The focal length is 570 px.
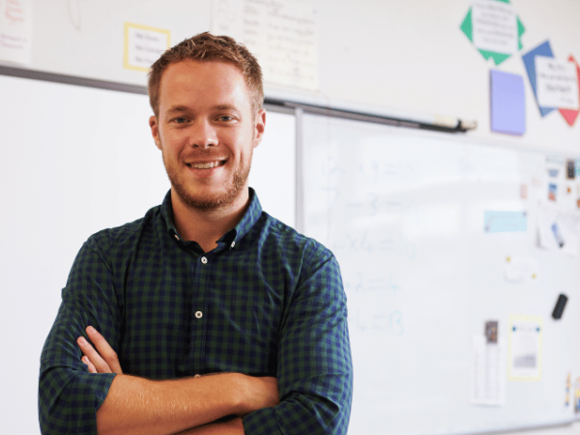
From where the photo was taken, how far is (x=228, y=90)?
108 cm

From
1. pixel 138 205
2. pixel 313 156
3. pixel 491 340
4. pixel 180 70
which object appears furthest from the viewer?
pixel 491 340

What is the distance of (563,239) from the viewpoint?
9.11 feet

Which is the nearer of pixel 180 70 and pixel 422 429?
pixel 180 70

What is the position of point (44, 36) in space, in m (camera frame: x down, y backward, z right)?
(-0.54, -1.67, -0.72)

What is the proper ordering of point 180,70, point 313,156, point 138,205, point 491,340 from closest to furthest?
point 180,70, point 138,205, point 313,156, point 491,340

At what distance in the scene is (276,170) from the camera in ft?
6.63

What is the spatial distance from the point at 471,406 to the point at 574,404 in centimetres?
67

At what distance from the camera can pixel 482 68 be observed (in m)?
2.63

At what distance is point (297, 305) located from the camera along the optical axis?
107 cm

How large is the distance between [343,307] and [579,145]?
92.2 inches

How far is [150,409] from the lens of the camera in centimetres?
94

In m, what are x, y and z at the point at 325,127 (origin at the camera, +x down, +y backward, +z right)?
(-0.34, -2.15, 0.13)

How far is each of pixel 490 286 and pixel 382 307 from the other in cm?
59

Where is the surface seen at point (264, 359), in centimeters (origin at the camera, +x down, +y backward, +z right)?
(26, -105, -5)

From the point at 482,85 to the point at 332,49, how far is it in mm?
810

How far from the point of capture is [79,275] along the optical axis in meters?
1.05

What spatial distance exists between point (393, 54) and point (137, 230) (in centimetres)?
162

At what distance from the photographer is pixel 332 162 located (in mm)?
2151

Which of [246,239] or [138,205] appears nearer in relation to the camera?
[246,239]

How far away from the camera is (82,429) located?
0.91 m

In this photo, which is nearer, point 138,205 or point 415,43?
point 138,205

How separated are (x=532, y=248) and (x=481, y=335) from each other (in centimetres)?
50
